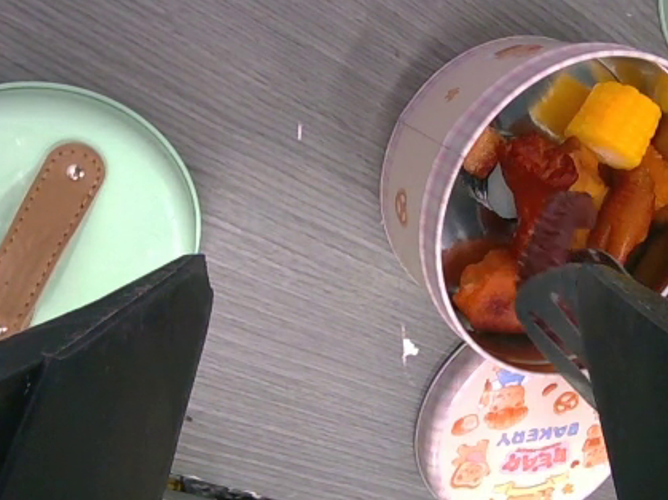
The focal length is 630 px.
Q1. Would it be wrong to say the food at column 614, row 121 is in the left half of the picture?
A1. Yes

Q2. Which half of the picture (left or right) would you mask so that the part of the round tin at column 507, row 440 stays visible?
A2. Left

